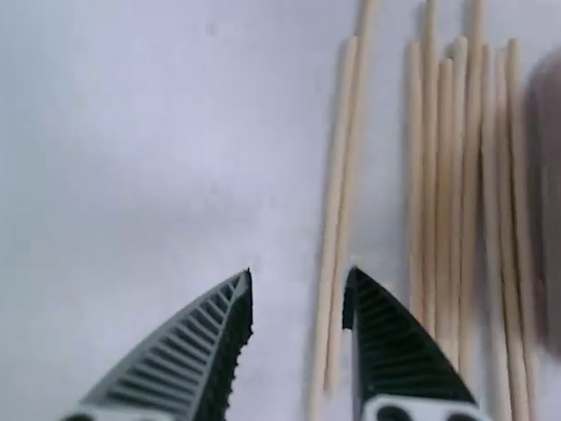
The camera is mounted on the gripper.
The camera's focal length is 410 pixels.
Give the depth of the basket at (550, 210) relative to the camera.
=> 16.9 centimetres
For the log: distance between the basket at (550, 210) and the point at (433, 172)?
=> 4.8 centimetres
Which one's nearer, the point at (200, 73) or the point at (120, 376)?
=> the point at (120, 376)
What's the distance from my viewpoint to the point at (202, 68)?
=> 18.8 centimetres
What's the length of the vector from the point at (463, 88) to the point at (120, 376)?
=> 16.9 centimetres
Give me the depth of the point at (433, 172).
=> 17.9 centimetres
